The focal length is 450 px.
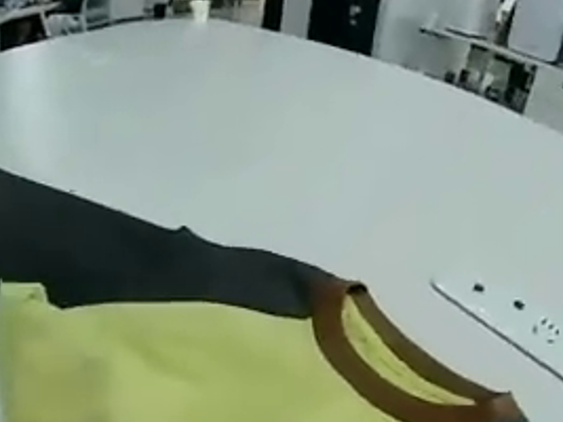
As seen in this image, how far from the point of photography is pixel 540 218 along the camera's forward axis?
0.418 metres

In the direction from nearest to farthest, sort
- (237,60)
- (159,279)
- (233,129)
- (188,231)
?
1. (159,279)
2. (188,231)
3. (233,129)
4. (237,60)

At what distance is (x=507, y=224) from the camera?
399 mm

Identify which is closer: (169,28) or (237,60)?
(237,60)

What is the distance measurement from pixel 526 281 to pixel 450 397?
0.155 meters

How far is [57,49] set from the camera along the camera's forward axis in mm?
1120

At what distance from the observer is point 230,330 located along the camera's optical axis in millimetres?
256

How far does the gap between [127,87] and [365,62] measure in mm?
558

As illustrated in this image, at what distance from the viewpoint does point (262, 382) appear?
223mm

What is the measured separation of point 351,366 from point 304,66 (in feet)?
2.535

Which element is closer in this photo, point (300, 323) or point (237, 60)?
point (300, 323)

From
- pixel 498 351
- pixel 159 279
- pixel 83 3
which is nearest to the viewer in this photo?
pixel 498 351

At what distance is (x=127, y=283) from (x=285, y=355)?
0.123 m

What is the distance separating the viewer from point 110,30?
1378 millimetres

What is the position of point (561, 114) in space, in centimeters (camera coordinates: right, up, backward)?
(126.1, 49.4, -174.4)

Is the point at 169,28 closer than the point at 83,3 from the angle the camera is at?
Yes

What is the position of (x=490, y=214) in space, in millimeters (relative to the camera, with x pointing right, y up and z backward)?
(208, 1, -413)

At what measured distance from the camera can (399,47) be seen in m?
2.487

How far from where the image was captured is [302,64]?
92.5cm

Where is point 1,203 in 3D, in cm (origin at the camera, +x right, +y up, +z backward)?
(-28.3, 1.9, -38.6)

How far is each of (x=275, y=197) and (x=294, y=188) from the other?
27mm

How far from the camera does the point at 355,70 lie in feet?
3.021

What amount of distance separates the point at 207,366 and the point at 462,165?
41.2 centimetres
